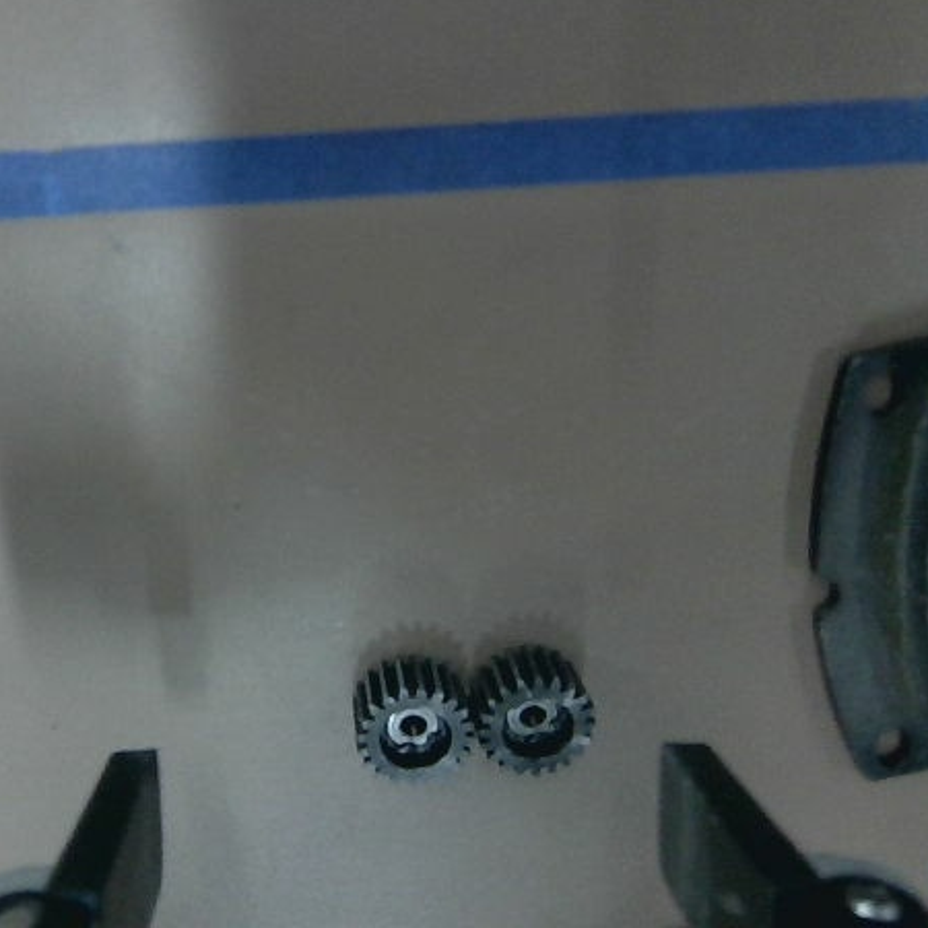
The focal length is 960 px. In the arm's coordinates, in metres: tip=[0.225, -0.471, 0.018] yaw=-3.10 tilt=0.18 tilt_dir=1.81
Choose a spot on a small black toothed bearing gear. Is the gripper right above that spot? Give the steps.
Small black toothed bearing gear: at (411, 702)
Spot straight below the gripper: (395, 720)
Error right in the picture ~ 0.003 m
Error up in the picture ~ 0.004 m
Picture right, in the arm's axes = (cos(yaw), sin(yaw)) = (cos(-3.10), sin(-3.10)) = (-0.999, -0.042)
Picture up, in the arm's axes = (-sin(yaw), cos(yaw)) = (0.042, -0.999)
Move = error right * picture right + error up * picture up = 0.003 * (-0.999, -0.042) + 0.004 * (0.042, -0.999) = (-0.003, -0.004) m
Goal = tip + move = (0.225, -0.471) + (-0.003, -0.004) = (0.222, -0.475) m
Length of the move = sqrt((-0.003)**2 + (-0.004)**2) = 0.005 m
Lined up (within 0.02 m)? 0.005 < 0.02, so yes
